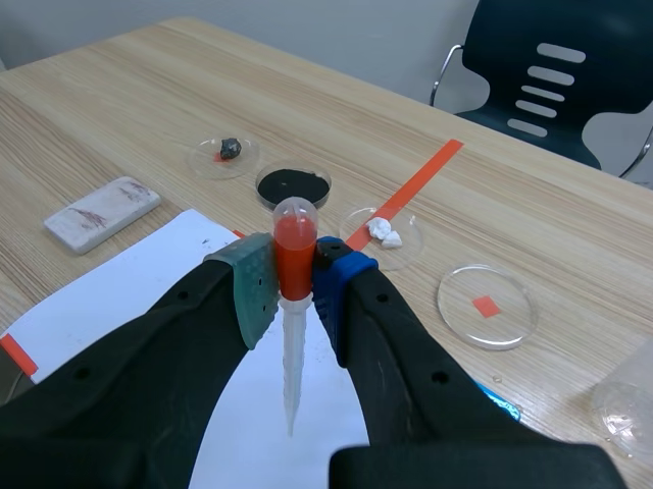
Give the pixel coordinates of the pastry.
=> I can't spot any pastry.
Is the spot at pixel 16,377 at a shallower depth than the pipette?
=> no
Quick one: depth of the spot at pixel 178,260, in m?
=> Looks like 0.402 m.
